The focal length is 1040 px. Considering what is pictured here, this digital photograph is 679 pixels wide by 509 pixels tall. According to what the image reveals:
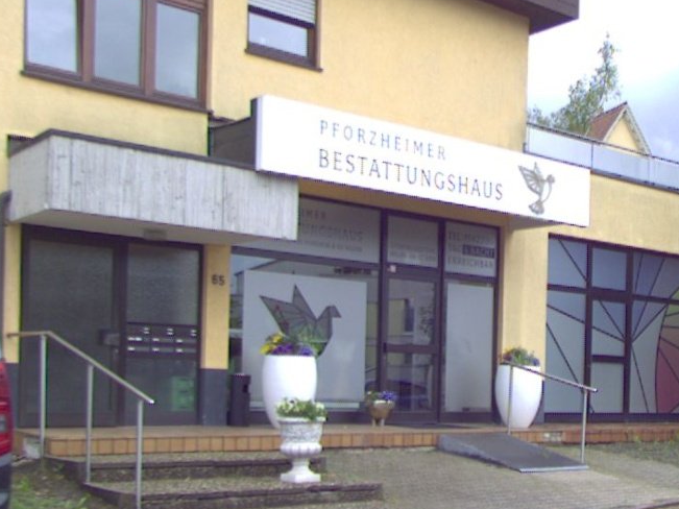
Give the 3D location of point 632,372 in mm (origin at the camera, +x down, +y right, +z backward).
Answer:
(1905, 4974, -17083)

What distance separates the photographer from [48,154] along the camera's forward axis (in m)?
10.4

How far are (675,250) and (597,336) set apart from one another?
259 cm

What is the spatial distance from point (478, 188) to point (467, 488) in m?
4.28

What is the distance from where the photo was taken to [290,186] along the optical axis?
38.7 ft

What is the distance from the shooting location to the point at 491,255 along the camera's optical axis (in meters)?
15.4

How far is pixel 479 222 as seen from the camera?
15373 mm

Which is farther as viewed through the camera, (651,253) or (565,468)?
(651,253)

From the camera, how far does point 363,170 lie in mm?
12180

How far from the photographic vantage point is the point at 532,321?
1565 cm

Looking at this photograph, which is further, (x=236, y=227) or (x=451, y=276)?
(x=451, y=276)

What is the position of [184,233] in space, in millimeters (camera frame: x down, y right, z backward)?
(-218, -1737, -12096)

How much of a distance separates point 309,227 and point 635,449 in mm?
5285

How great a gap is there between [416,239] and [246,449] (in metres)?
4.60

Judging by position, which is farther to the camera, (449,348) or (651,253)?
(651,253)

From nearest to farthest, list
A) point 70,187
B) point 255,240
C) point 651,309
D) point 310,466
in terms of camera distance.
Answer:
point 310,466
point 70,187
point 255,240
point 651,309

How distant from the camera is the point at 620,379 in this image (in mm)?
16851

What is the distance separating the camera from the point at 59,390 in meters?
11.5

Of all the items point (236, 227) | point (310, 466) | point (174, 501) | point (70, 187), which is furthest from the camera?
point (236, 227)

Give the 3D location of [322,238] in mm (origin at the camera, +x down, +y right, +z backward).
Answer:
(-185, -191, -13613)

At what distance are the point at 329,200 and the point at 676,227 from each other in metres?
7.25

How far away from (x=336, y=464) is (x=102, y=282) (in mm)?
3303

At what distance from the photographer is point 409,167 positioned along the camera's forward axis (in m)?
12.6
